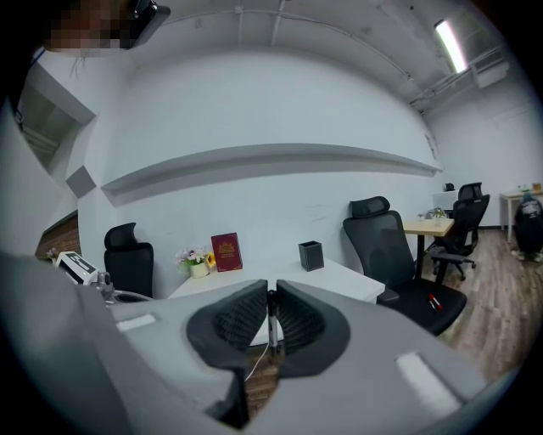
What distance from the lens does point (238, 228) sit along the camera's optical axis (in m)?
0.819

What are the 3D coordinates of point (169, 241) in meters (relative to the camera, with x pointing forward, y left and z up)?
(0.723, 0.700, -0.170)

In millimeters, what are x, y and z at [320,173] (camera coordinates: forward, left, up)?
(951, -377, 338)

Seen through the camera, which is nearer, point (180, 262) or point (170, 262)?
point (180, 262)

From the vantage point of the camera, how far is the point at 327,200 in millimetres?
954

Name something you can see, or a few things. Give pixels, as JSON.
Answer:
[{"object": "thin dark pen", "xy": [271, 326]}]

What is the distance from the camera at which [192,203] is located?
765 mm

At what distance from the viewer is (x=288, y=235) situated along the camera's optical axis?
0.883 m

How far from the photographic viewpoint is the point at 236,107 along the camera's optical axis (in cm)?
68.8

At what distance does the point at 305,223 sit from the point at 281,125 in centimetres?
69.5

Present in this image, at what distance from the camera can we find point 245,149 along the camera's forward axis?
73.5 cm

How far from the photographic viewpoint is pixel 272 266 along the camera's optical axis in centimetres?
70.0

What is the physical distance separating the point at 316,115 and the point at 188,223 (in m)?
1.213

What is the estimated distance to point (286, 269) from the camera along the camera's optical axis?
0.619 metres

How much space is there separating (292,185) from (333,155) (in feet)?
1.617

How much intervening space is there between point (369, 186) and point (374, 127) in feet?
2.089

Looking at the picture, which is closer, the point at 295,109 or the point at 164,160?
the point at 164,160

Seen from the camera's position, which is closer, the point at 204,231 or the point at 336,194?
the point at 204,231
